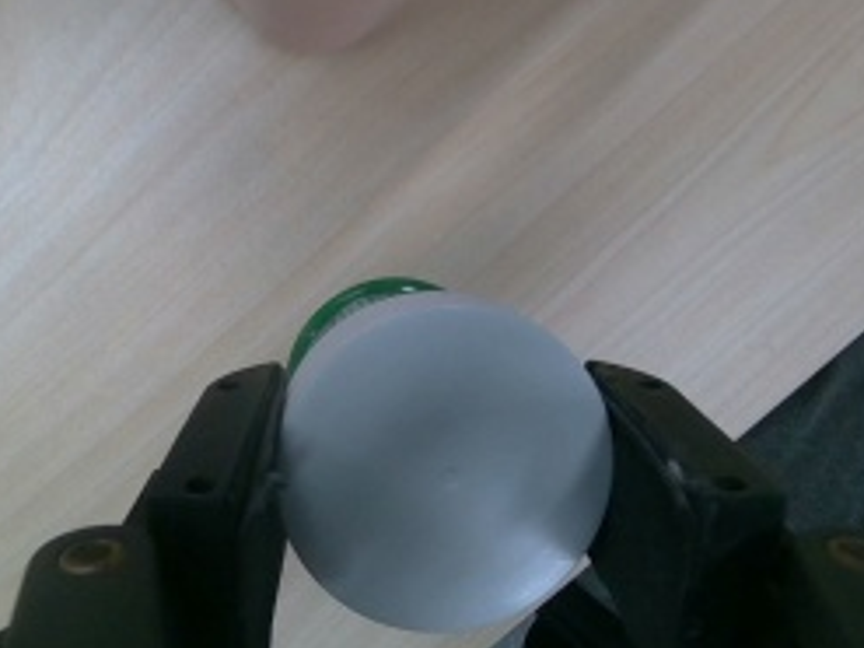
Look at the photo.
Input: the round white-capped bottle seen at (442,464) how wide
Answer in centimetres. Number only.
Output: 4
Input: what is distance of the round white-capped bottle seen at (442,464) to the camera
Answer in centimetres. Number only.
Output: 9
